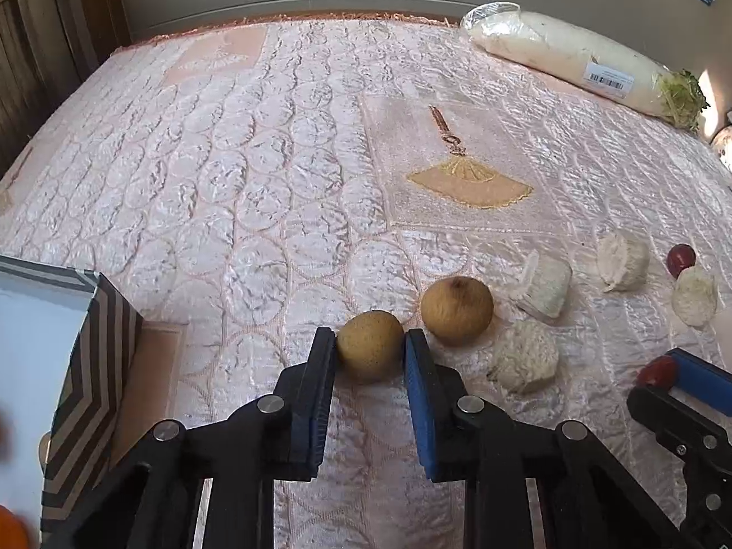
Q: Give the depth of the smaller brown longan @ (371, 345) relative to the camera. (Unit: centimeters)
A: 11.2cm
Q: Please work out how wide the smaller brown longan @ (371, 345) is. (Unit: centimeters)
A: 2.2cm
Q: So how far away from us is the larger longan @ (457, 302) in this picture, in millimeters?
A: 122mm
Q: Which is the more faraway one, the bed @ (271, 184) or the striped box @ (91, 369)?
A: the bed
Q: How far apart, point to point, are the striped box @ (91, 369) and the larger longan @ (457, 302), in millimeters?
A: 136mm
